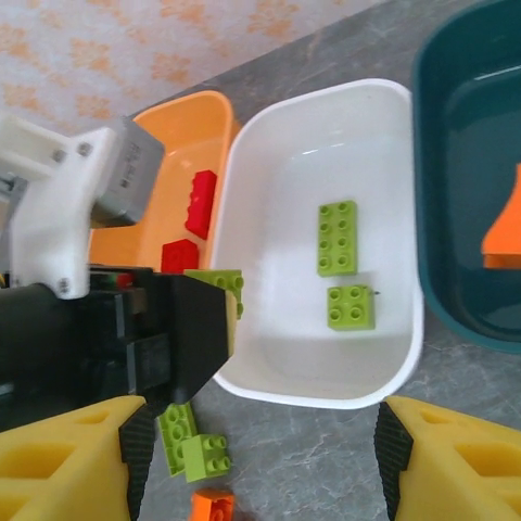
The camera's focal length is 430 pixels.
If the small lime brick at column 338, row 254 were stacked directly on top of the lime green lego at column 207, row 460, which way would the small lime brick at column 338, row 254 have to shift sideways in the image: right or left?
Left.
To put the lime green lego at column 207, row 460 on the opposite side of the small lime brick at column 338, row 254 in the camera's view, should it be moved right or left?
Right.
